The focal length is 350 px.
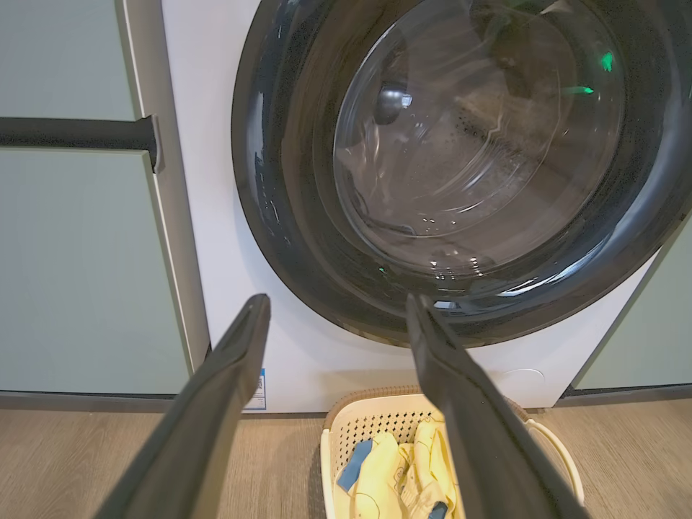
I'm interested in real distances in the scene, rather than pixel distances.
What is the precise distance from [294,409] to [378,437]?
148mm

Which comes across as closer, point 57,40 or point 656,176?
point 57,40

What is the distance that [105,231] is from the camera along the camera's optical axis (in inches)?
15.04

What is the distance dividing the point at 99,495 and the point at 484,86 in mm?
749

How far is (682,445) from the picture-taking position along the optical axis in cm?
64.7

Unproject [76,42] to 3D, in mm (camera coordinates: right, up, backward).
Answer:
(-229, 184, -281)

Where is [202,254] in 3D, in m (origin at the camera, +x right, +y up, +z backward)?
(-0.168, 0.005, -0.409)

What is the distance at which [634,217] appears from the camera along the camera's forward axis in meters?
0.377

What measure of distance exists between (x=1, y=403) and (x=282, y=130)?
2.479 ft

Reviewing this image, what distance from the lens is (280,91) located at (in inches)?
11.76

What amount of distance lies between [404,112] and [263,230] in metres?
0.187

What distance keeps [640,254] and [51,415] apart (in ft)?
3.036

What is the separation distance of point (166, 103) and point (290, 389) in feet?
1.425

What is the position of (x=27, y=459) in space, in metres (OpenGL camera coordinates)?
(-0.515, -0.324, -0.542)

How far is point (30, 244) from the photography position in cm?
38.3

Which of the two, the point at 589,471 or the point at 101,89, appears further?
the point at 589,471

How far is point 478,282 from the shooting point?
0.439m

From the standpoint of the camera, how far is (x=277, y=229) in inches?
14.41

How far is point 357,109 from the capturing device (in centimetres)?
34.4

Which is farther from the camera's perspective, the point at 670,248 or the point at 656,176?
the point at 670,248

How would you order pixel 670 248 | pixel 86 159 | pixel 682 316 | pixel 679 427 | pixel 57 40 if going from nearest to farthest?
pixel 57 40 < pixel 86 159 < pixel 670 248 < pixel 682 316 < pixel 679 427

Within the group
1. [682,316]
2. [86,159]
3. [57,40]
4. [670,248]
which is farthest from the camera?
[682,316]

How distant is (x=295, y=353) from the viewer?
0.515m
